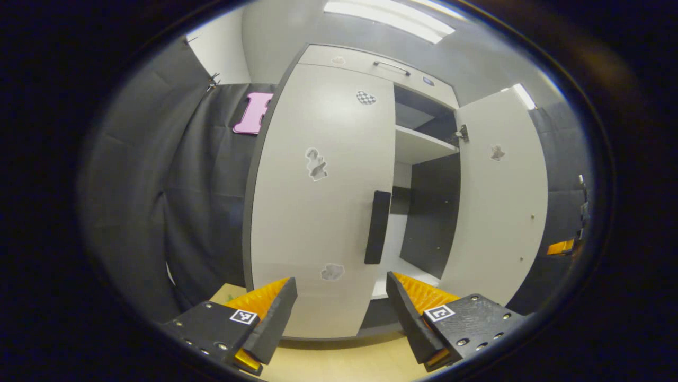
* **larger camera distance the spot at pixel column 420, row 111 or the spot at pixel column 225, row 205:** spot at pixel column 225, row 205
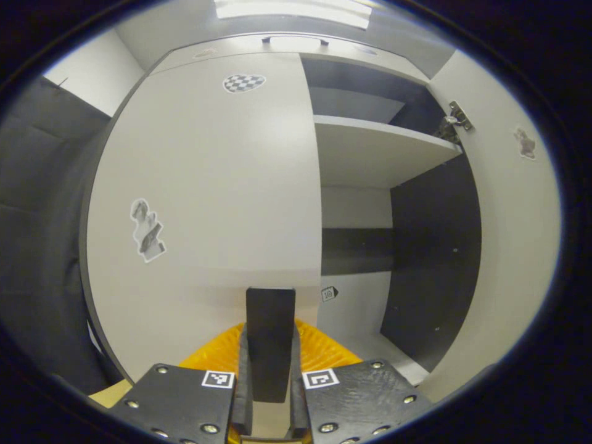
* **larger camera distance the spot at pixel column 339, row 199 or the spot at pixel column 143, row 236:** spot at pixel column 339, row 199
